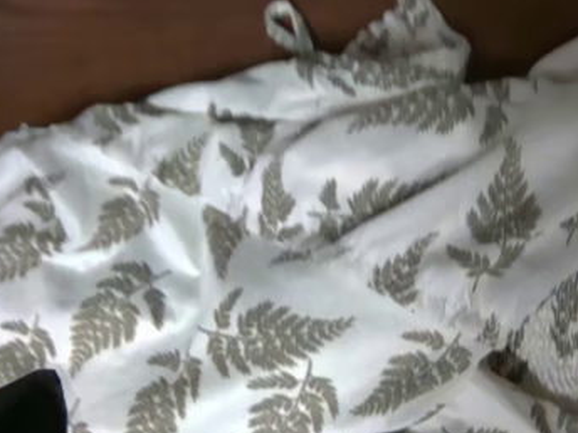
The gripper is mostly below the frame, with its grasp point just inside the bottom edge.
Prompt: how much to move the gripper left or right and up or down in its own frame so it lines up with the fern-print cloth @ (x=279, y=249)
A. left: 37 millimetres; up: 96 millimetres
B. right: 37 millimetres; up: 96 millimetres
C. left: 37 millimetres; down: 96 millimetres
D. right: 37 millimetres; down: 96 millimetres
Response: C. left: 37 millimetres; down: 96 millimetres

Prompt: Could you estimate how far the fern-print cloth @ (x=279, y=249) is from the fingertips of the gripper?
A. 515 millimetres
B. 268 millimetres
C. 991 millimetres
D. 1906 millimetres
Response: B. 268 millimetres

